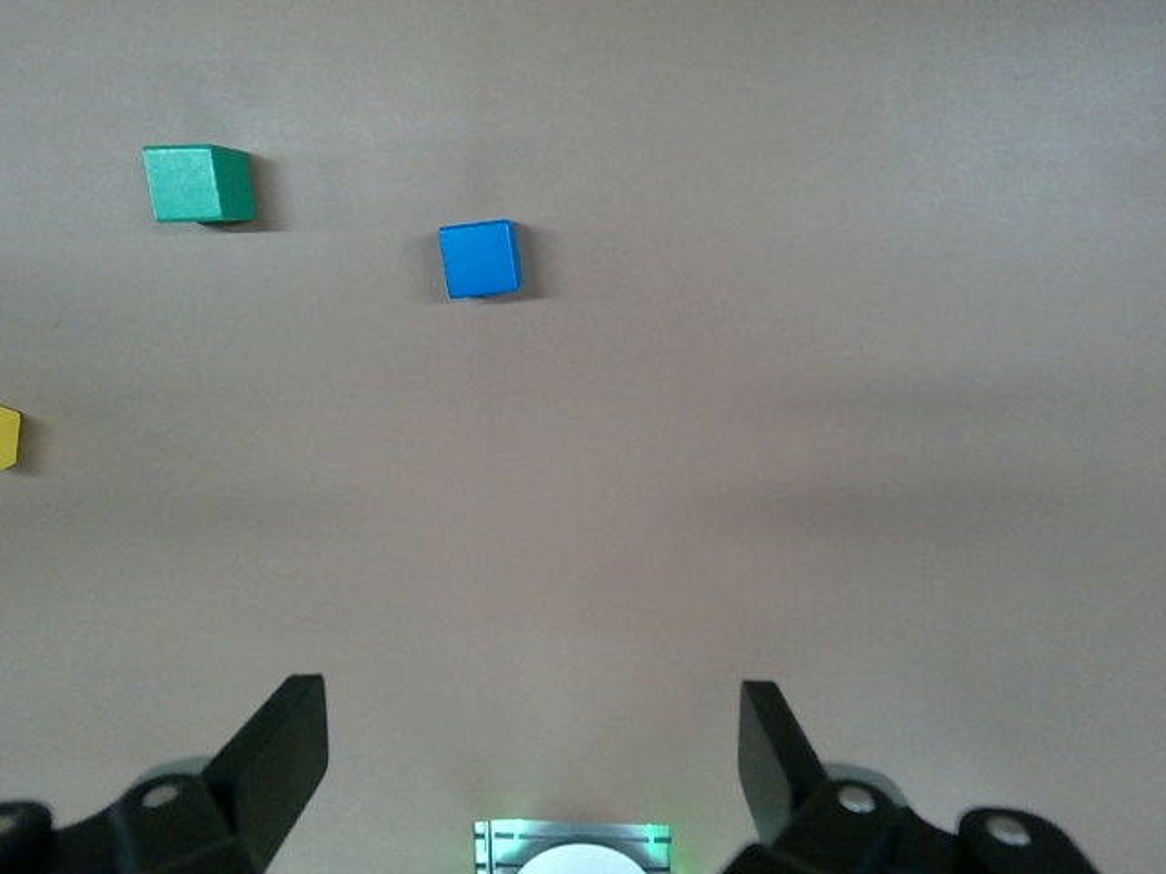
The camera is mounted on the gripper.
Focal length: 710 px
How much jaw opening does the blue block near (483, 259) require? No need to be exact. 6 centimeters
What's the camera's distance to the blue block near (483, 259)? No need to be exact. 50 centimeters
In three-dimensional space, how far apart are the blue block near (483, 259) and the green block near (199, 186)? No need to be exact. 20 centimeters
